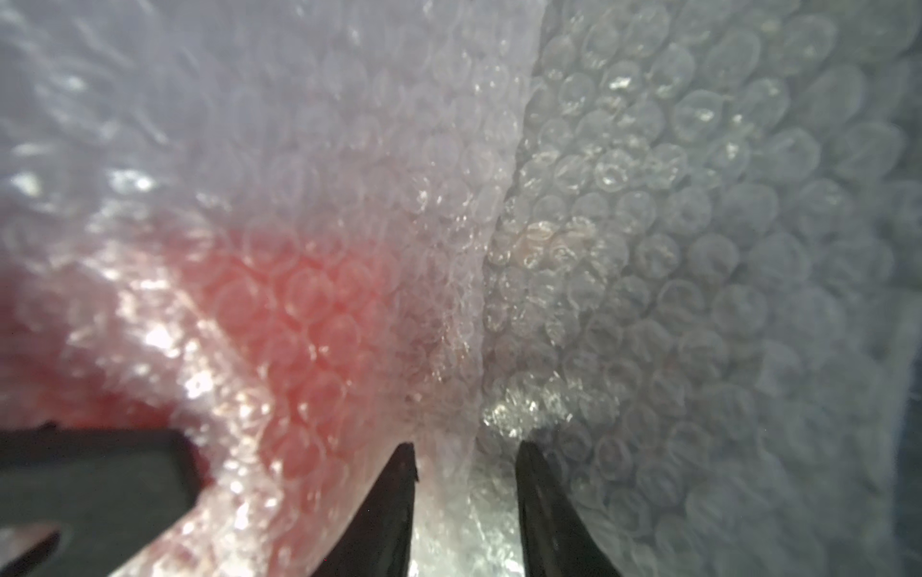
**how far is the bubble wrap located at (488, 219) off the gripper line vertically in the hand cam**
up 0.060 m

**How far must I translate sideways so my jaws align with the bubble wrap located at (488, 219)?**
right 0.007 m

**How far must you still advance to be level with the bubble wrap located at (488, 219)?**
0.030 m

